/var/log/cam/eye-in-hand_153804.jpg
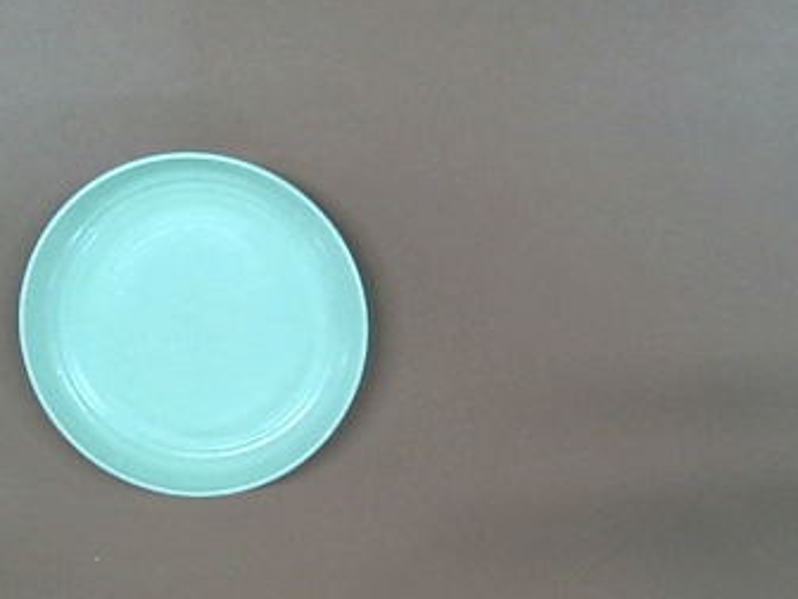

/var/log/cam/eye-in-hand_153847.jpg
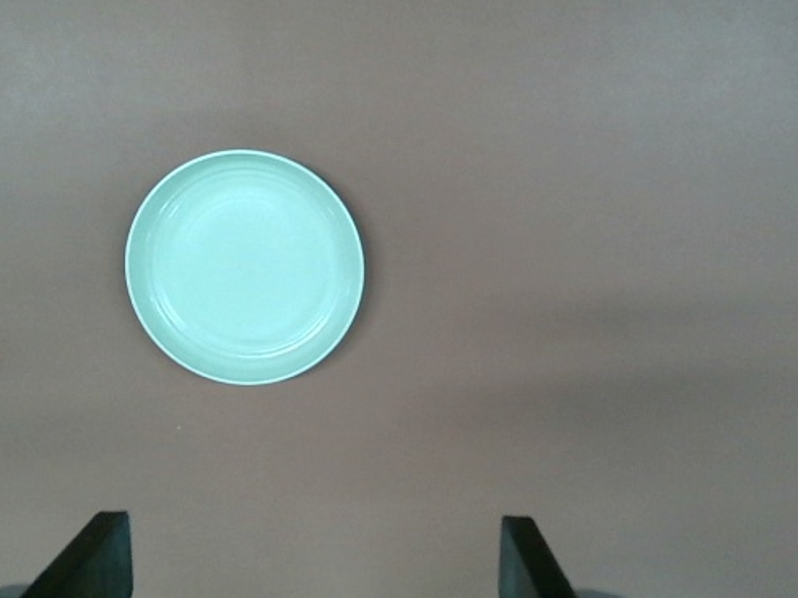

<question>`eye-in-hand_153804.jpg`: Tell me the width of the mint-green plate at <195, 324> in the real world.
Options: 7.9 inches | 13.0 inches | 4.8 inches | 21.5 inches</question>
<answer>7.9 inches</answer>
